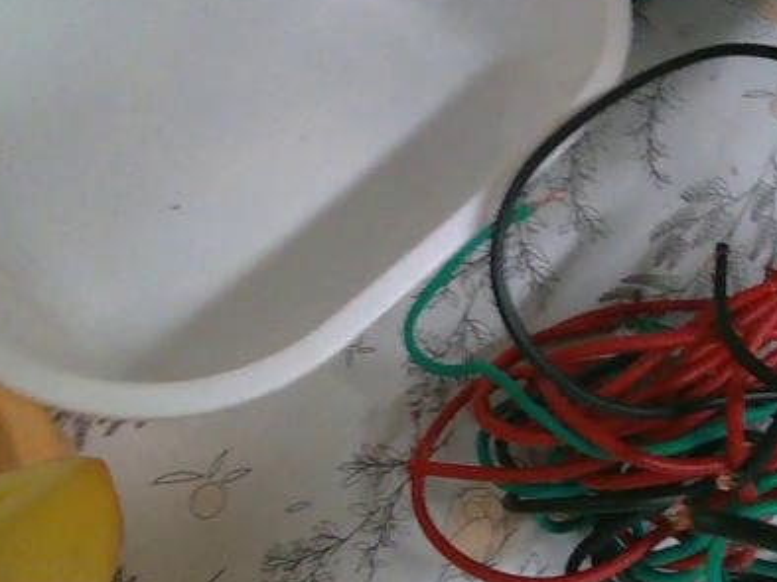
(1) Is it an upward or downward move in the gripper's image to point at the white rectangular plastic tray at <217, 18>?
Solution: Up.
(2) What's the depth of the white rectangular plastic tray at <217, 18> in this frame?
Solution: Roughly 23.2 centimetres.
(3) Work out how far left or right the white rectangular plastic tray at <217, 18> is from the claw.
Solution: Left 8.2 centimetres.
